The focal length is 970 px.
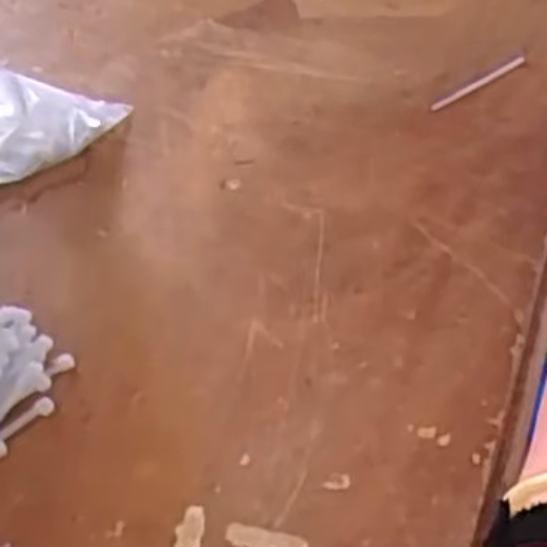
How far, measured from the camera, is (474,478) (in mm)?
416

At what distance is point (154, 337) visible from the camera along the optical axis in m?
0.49

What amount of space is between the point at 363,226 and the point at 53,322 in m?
0.17

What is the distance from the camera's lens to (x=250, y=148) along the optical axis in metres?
0.61

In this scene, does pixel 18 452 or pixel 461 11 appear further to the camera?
pixel 461 11

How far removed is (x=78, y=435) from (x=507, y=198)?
0.903ft

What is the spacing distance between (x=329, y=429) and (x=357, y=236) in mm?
135

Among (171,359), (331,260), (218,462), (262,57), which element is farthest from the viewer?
(262,57)

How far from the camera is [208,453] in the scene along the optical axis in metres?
0.43

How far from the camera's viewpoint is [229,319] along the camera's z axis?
19.62 inches

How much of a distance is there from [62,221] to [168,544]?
0.732 feet

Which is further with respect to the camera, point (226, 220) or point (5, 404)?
point (226, 220)

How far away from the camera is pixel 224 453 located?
43.4cm

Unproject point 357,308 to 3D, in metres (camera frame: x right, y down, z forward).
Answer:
(0.043, 0.018, 0.497)

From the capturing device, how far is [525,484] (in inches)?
12.27

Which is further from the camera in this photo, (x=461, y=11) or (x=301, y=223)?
(x=461, y=11)

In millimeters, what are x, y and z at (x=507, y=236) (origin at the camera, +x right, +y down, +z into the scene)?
(132, -20, 540)

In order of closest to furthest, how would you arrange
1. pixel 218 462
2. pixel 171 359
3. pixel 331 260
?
pixel 218 462 → pixel 171 359 → pixel 331 260

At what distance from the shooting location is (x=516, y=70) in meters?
0.67

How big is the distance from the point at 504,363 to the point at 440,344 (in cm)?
3.3

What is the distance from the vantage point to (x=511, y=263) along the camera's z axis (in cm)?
52.3

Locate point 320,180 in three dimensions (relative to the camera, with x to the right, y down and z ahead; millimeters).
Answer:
(29, -56, 586)

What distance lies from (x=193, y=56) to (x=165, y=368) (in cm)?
31.0
